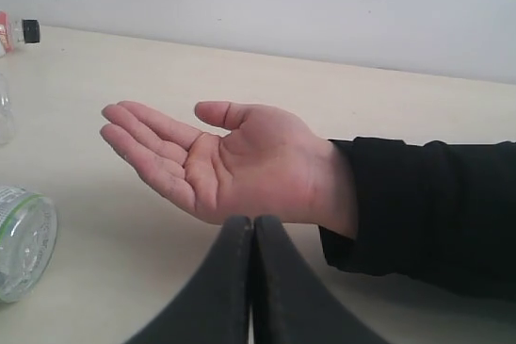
Query: What lateral offset separates the lime-label bottle at (2, 241) from the gripper's fingertips, in millimeters? Count right as positive.
Result: -142
Query: Does the TCP fall short of the lime-label bottle at (2, 241) after 60 millimetres along its heading? Write 1 for yes and 0 for no.
Result: 1
